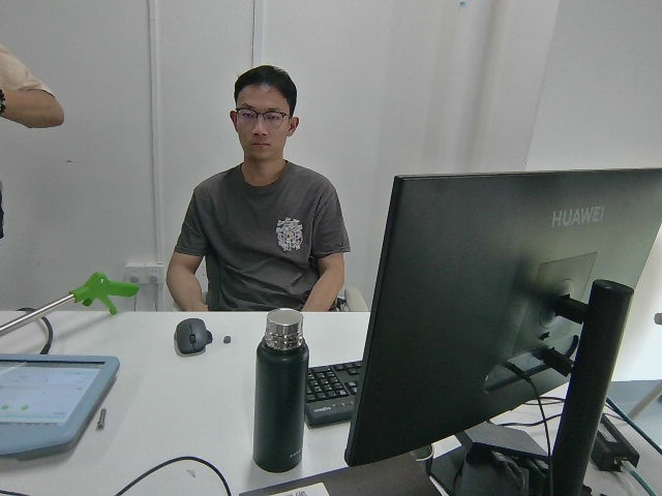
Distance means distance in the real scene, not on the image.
Operator: What's the spatial distance between pixel [61, 248] and pixel [521, 475]?
Robot: 7.1 feet
Operator: What's the depth of pixel [336, 56] in this frame?
Robot: 7.0 feet
Operator: Distance, pixel [562, 37] to pixel [199, 98]?
Robot: 4.7 feet
Operator: Work out how far pixel [110, 286] is from pixel [192, 154].
Robot: 4.2 feet
Operator: Less than 7 feet between the lens and pixel [110, 286]? Write 1 for yes and 0 for no.
Robot: 1
Operator: Need the camera-distance difference: pixel [199, 98] minus pixel [562, 37].
Robot: 1.7 feet
Operator: Depth of pixel [61, 248] minus depth of pixel [521, 475]?
Robot: 5.1 feet
Operator: depth from camera for pixel [192, 154]
Robot: 7.1 feet
